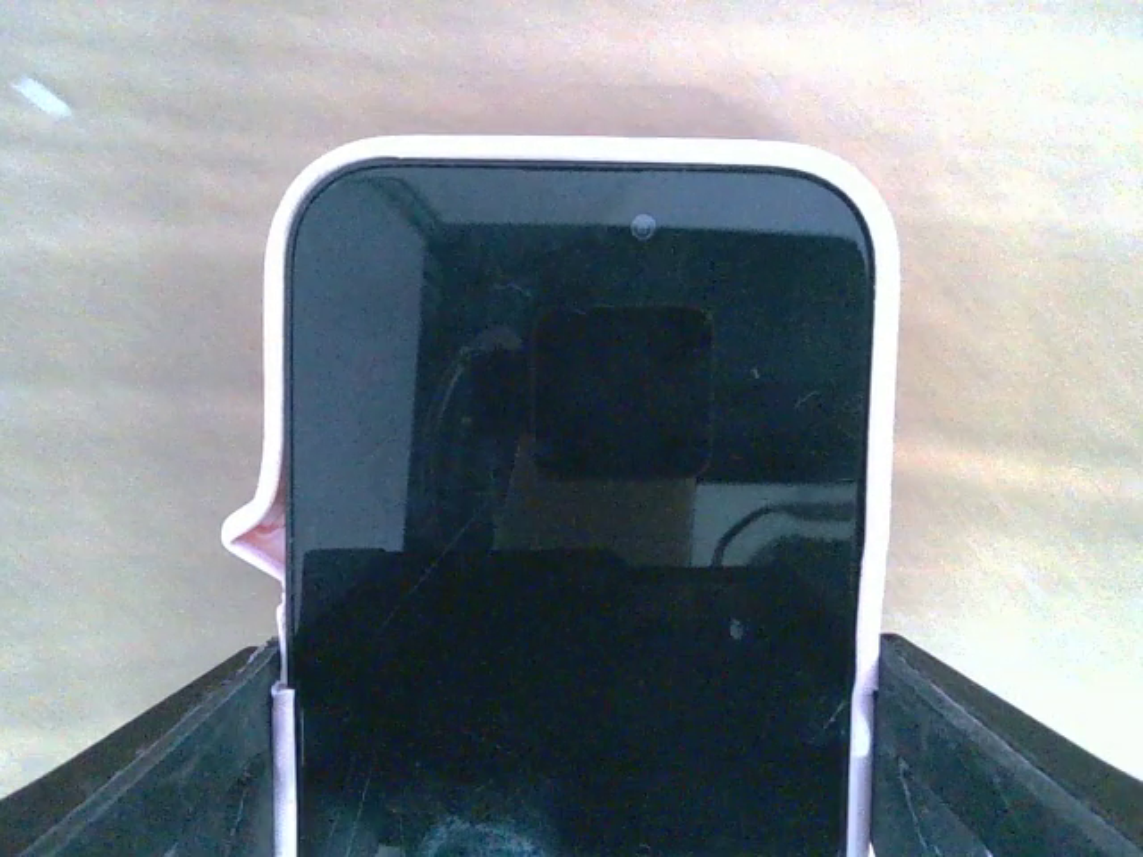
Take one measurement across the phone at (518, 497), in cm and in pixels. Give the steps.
Actual span ≈ 7.3 cm
Endpoints: (264, 492), (887, 505)
Span in the image = √((887 - 264)² + (505 - 492)²) = 623 px
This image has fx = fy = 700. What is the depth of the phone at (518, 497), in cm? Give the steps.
Depth = focal length × actual span / span in the image = 700 × 7.3 / 623 = 8.2 cm
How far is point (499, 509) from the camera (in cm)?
7.9
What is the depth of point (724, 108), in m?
0.093
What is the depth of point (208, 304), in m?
0.096
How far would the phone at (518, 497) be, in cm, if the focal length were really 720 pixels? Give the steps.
Depth = focal length × actual span / span in the image = 720 × 7.3 / 623 = 8.4 cm
